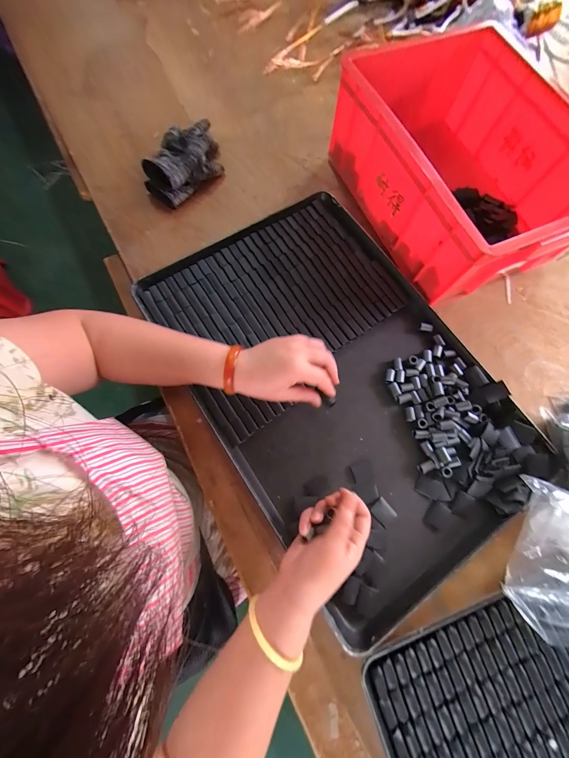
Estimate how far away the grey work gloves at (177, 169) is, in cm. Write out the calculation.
Edges: (146, 188), (214, 139)
Real size ≈ 15.4 cm
Size in pixels = sqrt((214 - 146)^2 + (188 - 139)^2) = 84 px
Focal length ≈ 280 px
Distance = focal length * real size / size in pixels = 280 * 15.4 / 84 = 51.3 cm
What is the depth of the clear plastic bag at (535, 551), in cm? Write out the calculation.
Edges: (545, 481), (545, 642)
Real size ≈ 19.6 cm
Size in pixels = 642 - 481 = 161 px
Distance = focal length * real size / size in pixels = 280 * 19.6 / 161 = 34.1 cm
